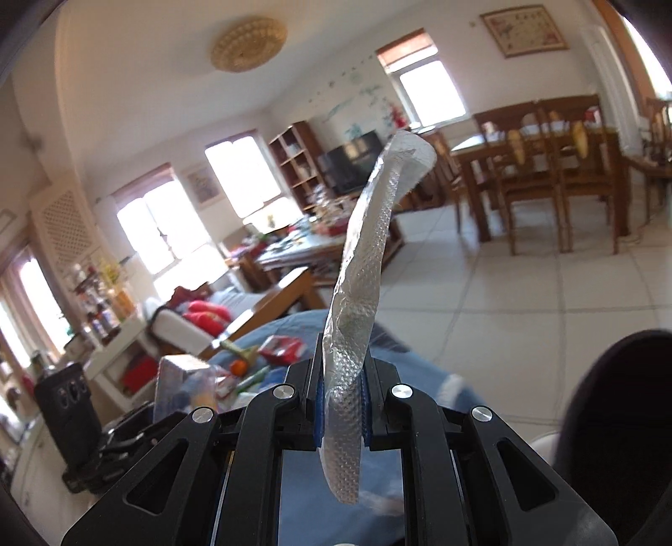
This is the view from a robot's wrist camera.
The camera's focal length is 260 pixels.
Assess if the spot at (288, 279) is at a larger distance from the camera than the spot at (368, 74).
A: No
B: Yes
A
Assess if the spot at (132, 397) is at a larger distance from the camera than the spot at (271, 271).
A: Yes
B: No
B
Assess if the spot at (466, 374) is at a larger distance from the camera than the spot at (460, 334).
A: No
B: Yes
A
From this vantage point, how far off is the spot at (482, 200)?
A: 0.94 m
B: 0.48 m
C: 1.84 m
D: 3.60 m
C
